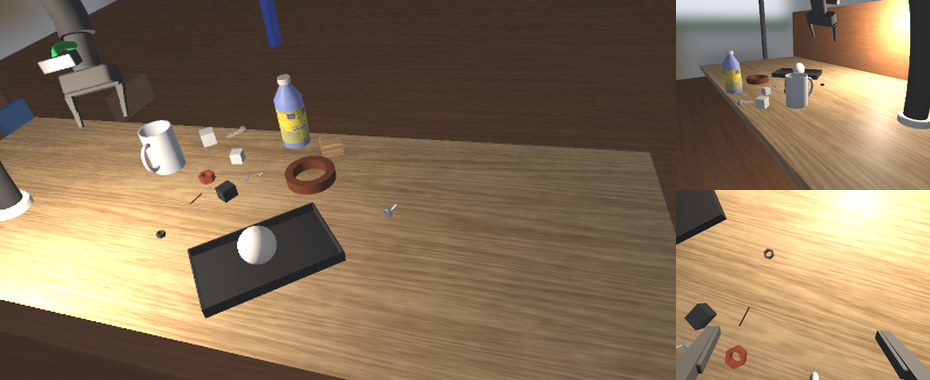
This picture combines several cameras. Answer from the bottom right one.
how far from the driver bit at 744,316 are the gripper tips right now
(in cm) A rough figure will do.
about 24 centimeters
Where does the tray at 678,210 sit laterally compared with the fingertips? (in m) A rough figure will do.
0.21 meters left
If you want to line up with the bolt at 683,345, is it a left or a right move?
left
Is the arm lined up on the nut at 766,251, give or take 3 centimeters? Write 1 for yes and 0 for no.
0
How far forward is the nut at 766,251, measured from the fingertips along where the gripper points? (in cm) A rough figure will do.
about 24 centimeters
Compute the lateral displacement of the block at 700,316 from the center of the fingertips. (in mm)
150 millimeters left
